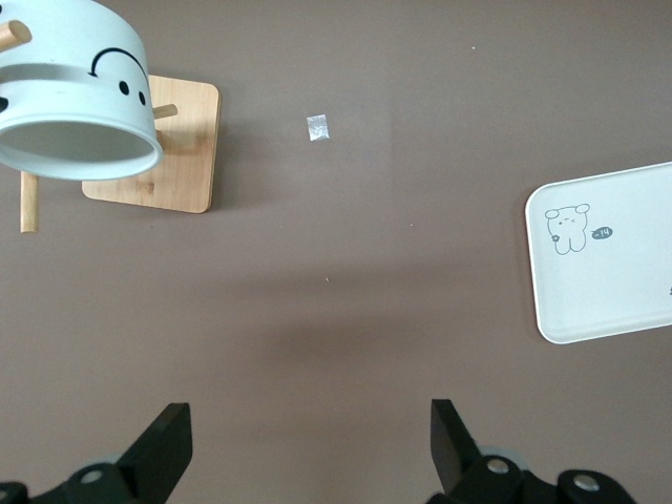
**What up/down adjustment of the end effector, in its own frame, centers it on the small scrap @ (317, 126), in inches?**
Move the gripper 7.7in up.

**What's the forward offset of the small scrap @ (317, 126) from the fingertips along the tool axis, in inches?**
Roughly 14.5in.

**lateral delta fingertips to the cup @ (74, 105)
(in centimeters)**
Approximately 13.8cm to the left.

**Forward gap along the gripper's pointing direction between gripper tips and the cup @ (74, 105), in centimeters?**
7.3cm more.

